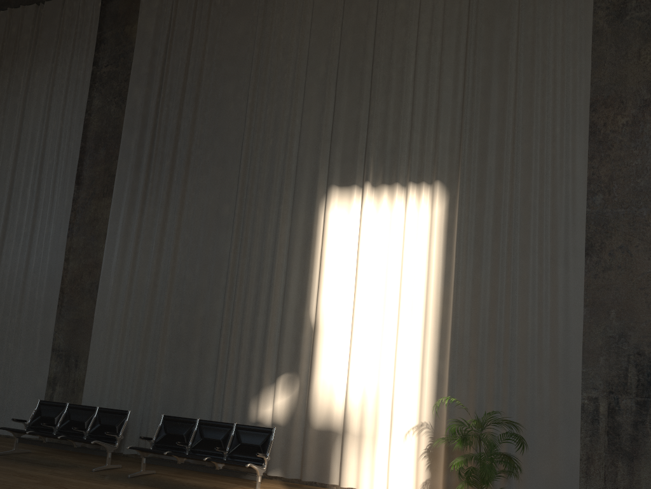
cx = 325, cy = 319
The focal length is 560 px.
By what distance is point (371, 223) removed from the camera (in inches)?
323

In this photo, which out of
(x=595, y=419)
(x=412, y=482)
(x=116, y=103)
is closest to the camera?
(x=595, y=419)

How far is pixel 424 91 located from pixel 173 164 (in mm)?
4363

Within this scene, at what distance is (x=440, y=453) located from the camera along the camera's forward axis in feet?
24.2

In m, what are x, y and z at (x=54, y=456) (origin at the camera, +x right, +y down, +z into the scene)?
(-4.20, 2.11, 8.68)

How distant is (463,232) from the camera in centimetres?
771

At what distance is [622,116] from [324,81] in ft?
14.2

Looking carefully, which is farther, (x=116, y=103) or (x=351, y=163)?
(x=116, y=103)

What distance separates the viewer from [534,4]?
778 cm

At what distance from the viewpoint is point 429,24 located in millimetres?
8302

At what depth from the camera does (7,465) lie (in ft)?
24.9

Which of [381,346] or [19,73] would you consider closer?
[381,346]

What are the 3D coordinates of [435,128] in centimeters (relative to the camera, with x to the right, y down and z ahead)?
(159, -275, 805)

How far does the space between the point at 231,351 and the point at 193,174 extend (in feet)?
10.3

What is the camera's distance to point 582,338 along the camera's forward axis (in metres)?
6.98

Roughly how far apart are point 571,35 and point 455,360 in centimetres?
465

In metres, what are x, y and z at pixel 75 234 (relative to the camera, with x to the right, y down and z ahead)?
(-4.63, -1.59, 10.37)

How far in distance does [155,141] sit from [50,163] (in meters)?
2.42

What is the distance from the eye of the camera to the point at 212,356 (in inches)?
347

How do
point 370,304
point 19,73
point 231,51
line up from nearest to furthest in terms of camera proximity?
1. point 370,304
2. point 231,51
3. point 19,73

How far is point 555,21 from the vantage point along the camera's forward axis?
25.1ft

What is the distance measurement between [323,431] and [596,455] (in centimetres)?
352

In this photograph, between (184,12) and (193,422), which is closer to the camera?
(193,422)
